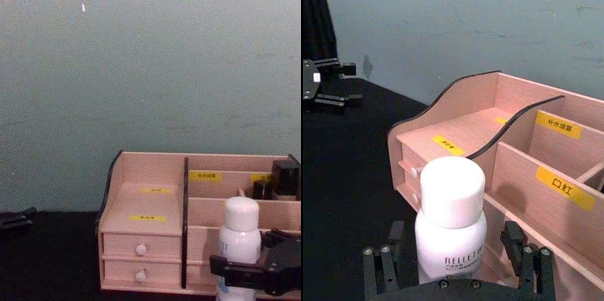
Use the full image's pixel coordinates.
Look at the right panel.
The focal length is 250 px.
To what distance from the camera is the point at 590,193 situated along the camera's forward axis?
0.186m

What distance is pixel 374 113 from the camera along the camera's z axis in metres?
0.570

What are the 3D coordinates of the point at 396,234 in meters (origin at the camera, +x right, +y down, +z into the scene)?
(-0.034, 0.050, 0.146)

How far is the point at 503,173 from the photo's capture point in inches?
10.03

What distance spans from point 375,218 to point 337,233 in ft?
0.151

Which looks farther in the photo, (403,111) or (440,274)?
(403,111)

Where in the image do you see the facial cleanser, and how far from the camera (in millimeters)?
(451, 210), 123 millimeters

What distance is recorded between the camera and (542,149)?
281 millimetres

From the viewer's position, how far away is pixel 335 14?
0.805 meters

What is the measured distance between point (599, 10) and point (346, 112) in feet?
1.678

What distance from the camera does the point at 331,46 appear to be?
86.4 centimetres

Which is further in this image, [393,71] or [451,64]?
[393,71]

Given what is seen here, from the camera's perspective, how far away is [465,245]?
0.134 meters

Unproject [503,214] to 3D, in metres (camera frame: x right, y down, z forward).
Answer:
(0.037, 0.048, 0.186)

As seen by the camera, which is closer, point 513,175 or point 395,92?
point 513,175

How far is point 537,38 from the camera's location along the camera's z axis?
379 mm

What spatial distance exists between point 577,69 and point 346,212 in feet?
1.213

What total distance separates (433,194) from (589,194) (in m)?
0.129
